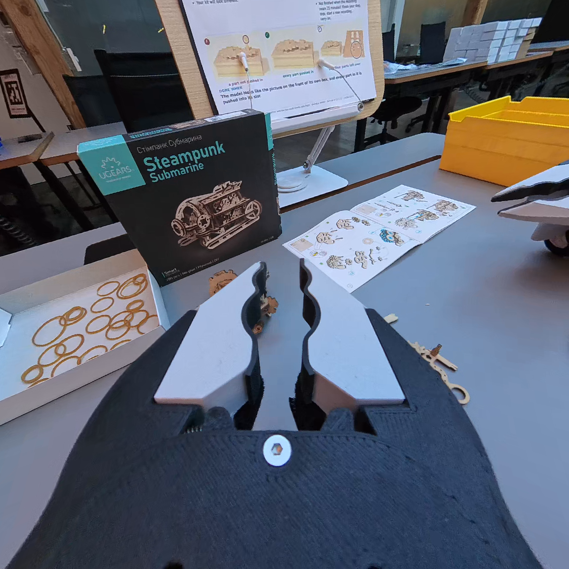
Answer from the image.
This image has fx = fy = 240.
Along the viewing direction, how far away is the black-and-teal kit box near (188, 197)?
Its depth is about 280 millimetres.
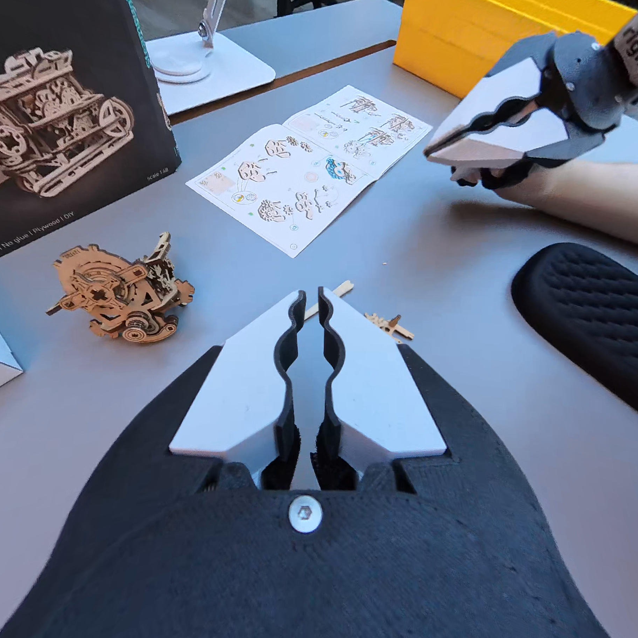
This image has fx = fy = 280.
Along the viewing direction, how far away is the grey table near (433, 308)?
Its depth is about 253 millimetres.
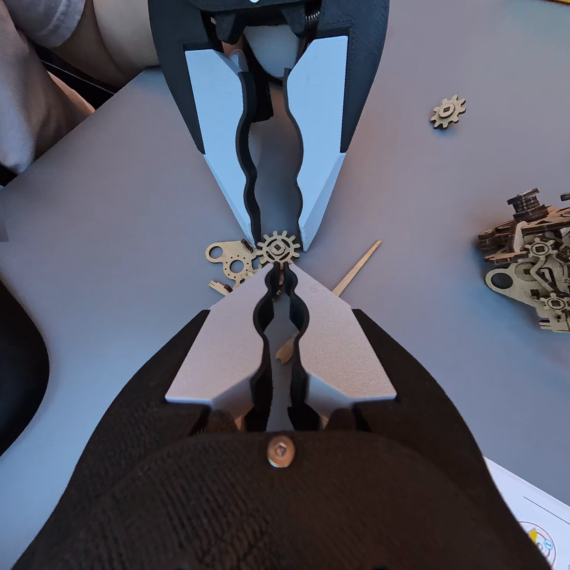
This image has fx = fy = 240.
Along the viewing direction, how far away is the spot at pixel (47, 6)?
Its depth is about 210 millimetres.
